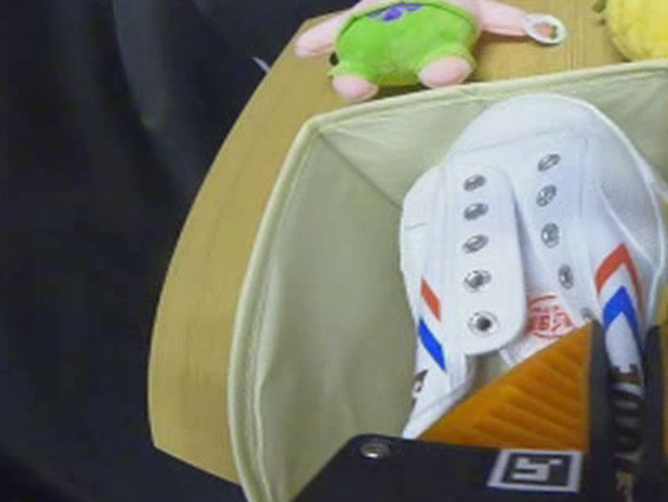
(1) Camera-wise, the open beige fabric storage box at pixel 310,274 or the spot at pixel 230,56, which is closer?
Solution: The open beige fabric storage box at pixel 310,274
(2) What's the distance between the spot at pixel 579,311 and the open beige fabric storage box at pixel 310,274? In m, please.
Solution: 0.166 m
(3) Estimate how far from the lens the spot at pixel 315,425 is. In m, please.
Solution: 0.252 m
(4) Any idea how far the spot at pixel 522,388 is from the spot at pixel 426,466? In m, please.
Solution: 0.039 m
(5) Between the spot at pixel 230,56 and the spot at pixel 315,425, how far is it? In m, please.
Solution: 0.950 m
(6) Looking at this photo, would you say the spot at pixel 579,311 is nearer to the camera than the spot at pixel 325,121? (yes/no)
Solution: Yes
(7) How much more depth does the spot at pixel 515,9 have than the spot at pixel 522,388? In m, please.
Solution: 0.337 m
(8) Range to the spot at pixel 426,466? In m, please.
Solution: 0.083 m
